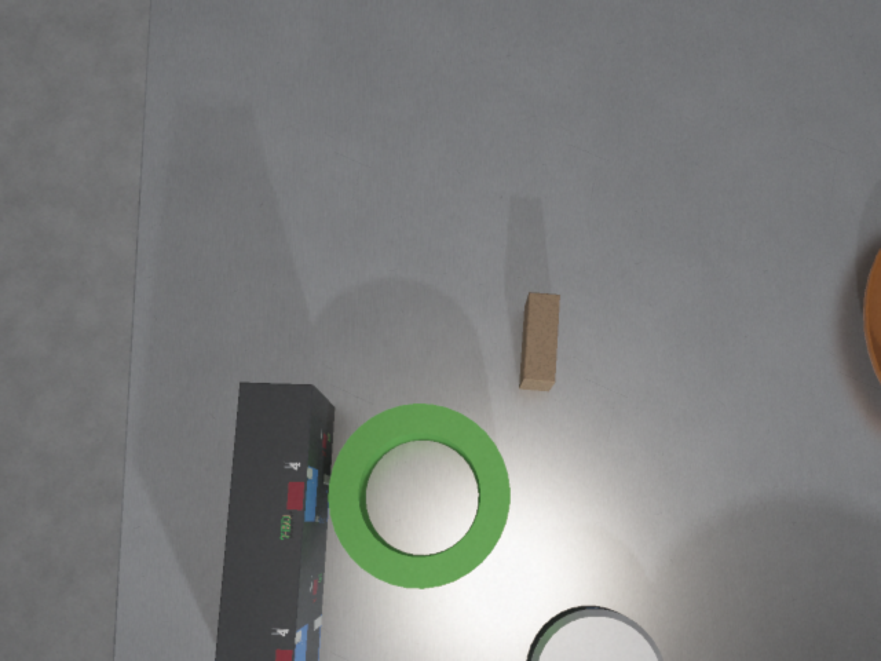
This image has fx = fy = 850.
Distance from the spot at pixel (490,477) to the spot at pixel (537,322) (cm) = 10.7
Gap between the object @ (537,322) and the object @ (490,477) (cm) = 4.3
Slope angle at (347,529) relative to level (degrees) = 0
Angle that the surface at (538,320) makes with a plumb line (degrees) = 90
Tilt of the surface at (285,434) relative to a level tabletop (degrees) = 0
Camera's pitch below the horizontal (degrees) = 77
